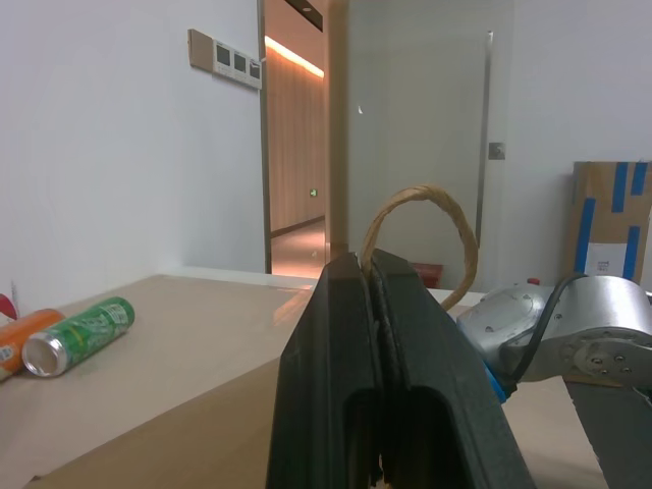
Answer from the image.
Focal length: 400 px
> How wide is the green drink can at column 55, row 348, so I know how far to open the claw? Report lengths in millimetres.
54mm
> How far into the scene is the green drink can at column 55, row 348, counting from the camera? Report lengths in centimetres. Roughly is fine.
46cm
